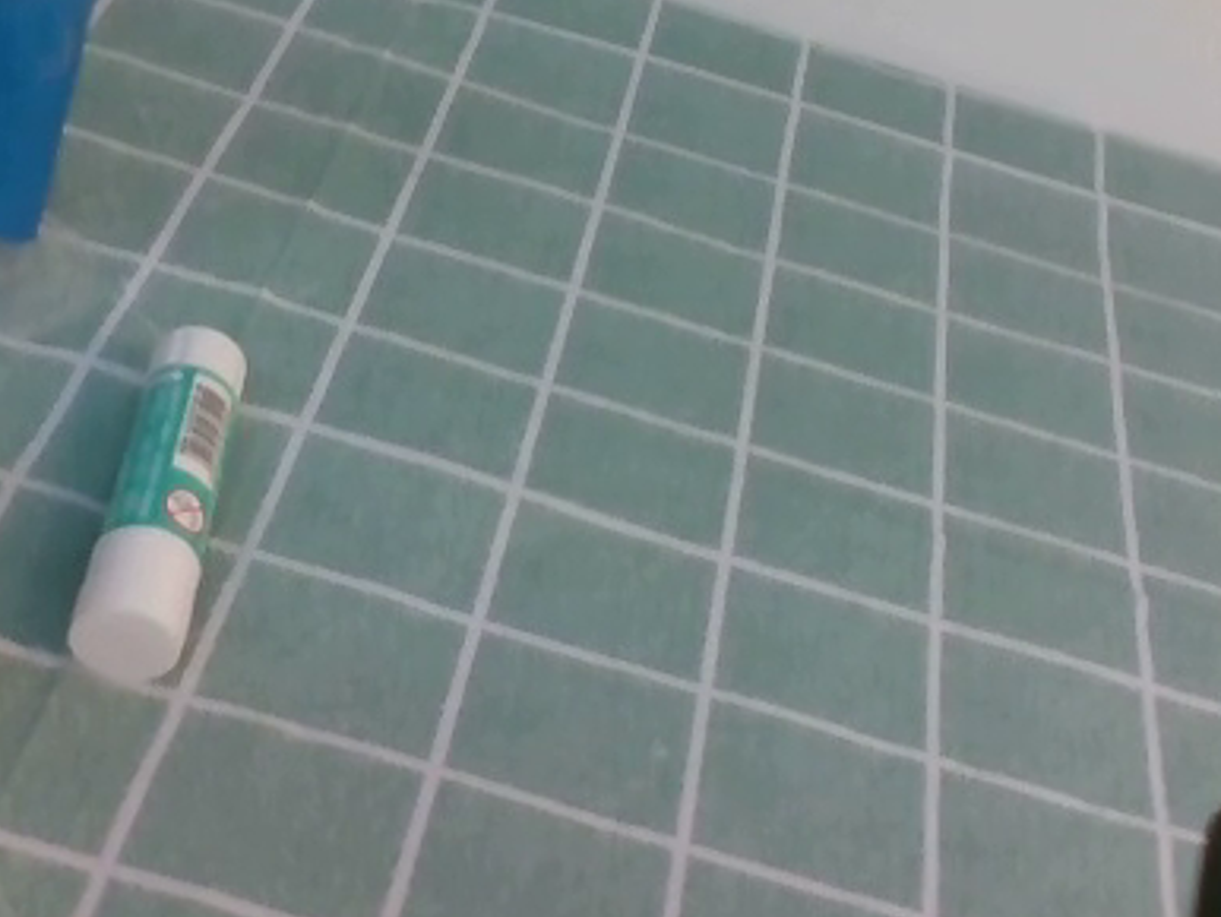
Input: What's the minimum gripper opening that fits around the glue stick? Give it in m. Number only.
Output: 0.019
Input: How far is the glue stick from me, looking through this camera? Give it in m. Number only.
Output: 0.348
